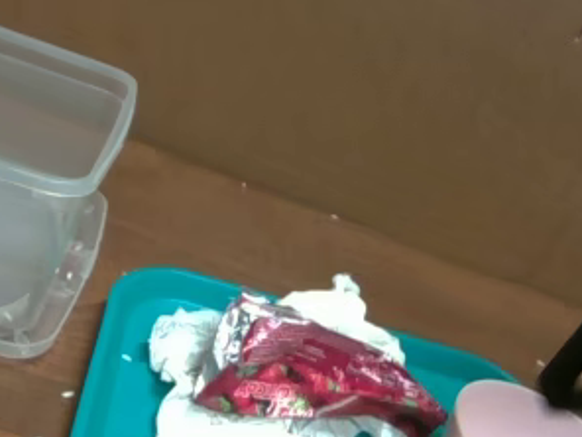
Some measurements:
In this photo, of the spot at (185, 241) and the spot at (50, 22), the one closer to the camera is the spot at (185, 241).
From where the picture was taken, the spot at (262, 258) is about 50.6 cm away.
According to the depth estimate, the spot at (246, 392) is 32.4 cm from the camera.
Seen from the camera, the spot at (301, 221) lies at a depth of 60.0 cm.
